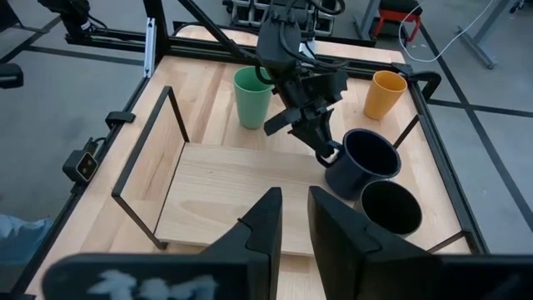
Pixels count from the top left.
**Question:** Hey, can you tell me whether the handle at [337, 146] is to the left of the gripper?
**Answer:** no

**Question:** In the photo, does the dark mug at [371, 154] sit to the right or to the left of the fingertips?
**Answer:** right

